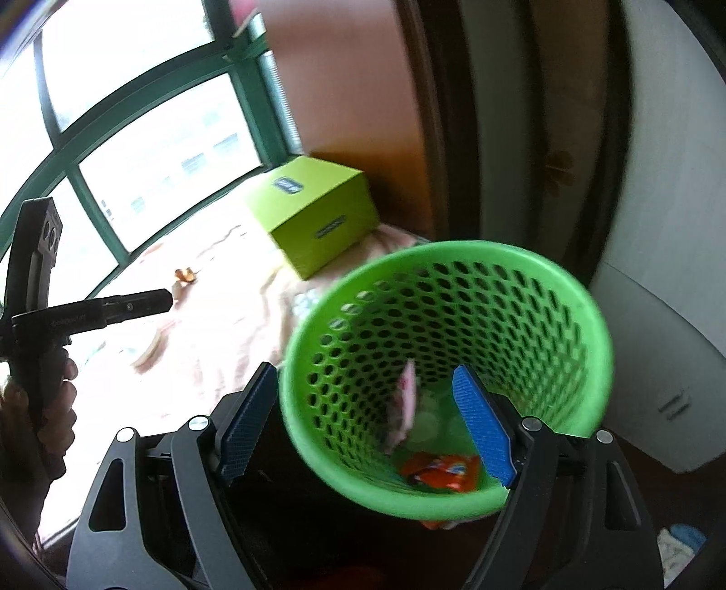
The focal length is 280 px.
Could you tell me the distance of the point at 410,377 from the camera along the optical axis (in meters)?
0.285

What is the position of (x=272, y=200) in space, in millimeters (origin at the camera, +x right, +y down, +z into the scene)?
(-131, -131, 364)

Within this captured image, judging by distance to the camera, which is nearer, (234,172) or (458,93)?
(458,93)

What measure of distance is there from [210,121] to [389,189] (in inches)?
29.40

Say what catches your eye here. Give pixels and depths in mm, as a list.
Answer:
- orange wrapper (442, 470): 282 mm
- pink wrapper (405, 400): 281 mm

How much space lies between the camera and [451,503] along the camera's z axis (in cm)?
11.2

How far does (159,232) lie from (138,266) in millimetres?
166

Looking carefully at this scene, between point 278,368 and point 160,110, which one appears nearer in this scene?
point 278,368

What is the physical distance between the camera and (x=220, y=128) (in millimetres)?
711

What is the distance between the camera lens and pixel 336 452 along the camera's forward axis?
18.6cm

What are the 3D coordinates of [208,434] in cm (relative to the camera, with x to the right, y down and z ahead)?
(-4.7, 4.2, 6.6)

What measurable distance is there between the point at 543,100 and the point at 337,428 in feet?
1.925

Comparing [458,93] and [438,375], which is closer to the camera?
[458,93]

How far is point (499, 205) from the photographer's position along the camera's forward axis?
0.410m

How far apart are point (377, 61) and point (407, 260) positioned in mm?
228

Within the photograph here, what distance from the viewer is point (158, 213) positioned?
27.78 inches

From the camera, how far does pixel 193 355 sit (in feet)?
1.037

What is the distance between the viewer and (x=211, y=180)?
784 mm
